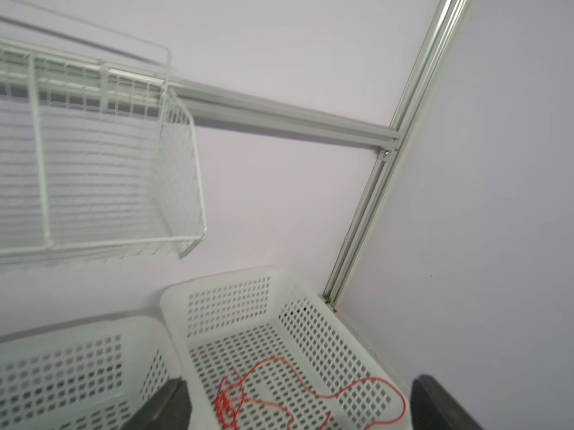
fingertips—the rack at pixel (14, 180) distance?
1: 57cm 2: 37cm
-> 2: 37cm
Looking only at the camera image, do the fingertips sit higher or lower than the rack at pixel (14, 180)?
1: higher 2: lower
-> 2: lower
